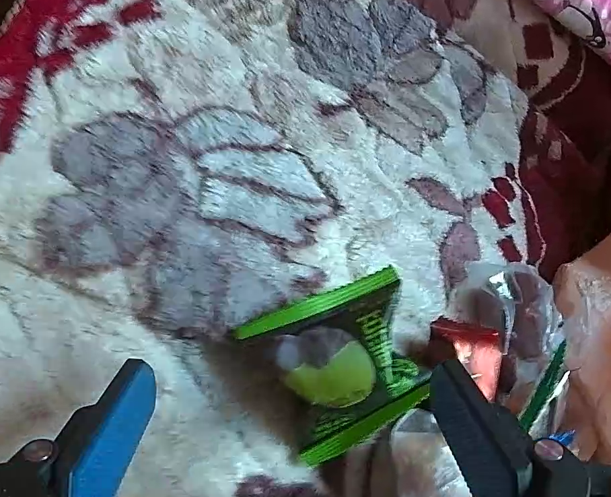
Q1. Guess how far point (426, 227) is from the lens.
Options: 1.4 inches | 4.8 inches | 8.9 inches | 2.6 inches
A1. 8.9 inches

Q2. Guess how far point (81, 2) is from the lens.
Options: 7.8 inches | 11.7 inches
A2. 7.8 inches

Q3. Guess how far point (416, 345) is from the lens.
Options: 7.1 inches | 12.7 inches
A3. 7.1 inches

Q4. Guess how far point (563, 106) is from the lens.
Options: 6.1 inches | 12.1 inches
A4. 12.1 inches

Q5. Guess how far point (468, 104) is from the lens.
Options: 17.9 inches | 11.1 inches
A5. 11.1 inches

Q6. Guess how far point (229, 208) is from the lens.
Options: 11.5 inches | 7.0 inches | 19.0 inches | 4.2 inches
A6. 7.0 inches

